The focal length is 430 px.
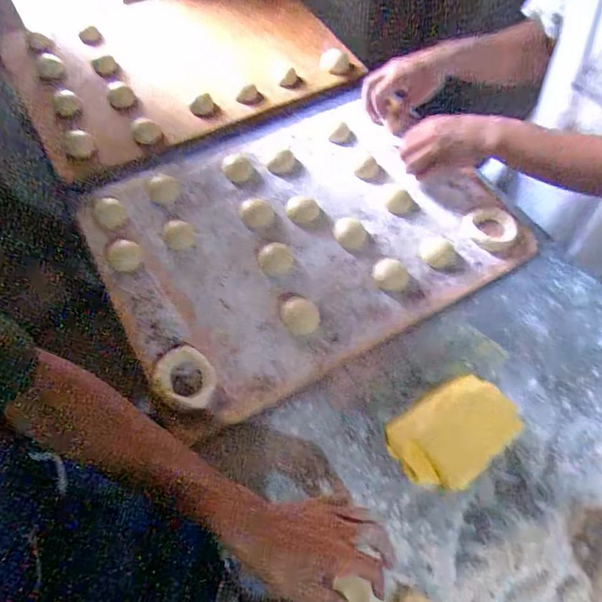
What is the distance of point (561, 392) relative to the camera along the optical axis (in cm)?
57.2

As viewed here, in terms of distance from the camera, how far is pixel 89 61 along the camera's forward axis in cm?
92.4

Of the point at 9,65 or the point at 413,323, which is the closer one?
the point at 413,323

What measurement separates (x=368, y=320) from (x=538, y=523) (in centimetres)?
30.6

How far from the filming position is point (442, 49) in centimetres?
75.5

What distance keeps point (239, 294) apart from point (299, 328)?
0.337ft

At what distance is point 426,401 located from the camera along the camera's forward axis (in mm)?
540

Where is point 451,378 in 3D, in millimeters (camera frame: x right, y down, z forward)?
(194, 99, 560)

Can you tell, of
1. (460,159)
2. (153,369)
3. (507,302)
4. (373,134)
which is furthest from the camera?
(373,134)

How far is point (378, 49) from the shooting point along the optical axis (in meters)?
0.875

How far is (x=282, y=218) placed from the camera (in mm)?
695

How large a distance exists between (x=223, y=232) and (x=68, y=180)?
28.8cm

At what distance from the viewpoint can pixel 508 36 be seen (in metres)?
0.829

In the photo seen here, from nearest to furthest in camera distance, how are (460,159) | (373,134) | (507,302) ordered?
(507,302), (460,159), (373,134)

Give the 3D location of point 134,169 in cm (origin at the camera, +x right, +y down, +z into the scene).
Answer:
(-29.1, -22.9, 75.9)

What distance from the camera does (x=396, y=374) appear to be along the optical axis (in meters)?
0.569

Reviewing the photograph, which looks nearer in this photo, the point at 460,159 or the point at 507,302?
the point at 507,302

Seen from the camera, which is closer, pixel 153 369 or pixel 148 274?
pixel 153 369

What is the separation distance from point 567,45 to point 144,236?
3.094 feet

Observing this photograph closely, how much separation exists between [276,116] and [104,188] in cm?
35.5

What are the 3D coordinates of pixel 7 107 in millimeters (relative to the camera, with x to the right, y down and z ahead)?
(-538, -355, 797)

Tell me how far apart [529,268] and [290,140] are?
1.519 feet

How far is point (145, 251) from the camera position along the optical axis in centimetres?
66.5
